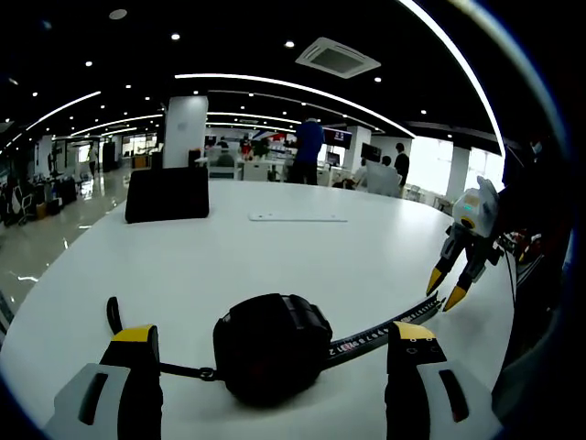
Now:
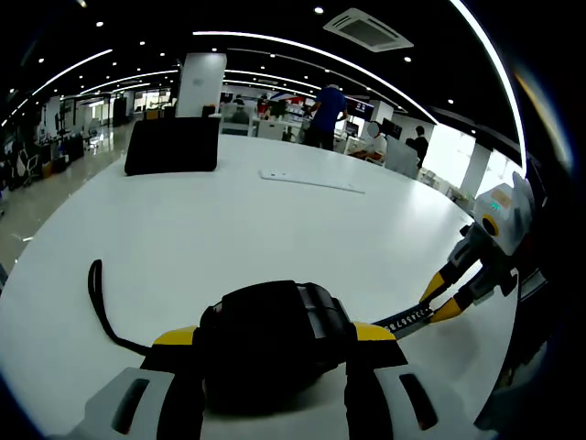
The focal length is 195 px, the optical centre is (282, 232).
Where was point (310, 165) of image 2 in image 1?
[297, 202]
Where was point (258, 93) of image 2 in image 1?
[240, 134]
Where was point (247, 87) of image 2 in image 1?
[229, 128]
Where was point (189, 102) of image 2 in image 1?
[175, 147]
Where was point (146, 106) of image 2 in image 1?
[133, 151]
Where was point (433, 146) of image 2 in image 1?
[414, 160]
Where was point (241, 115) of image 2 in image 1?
[226, 158]
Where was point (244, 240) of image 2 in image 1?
[244, 278]
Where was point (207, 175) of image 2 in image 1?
[201, 221]
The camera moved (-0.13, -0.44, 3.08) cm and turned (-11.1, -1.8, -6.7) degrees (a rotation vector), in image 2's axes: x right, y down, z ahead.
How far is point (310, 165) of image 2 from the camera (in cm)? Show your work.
Same point in image 1: (297, 202)
Lens distortion: small
Corrected for the turn = (297, 202) rotated by (11.1, 1.8, 6.7) degrees = (310, 164)
Disparity in y = 164 - 165 = -1 px, too small to triangulate
Depth ≈ 61.2 cm
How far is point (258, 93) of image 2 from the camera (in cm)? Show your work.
Same point in image 1: (240, 134)
Lens distortion: too large to triangulate
Depth ≈ 533.4 cm
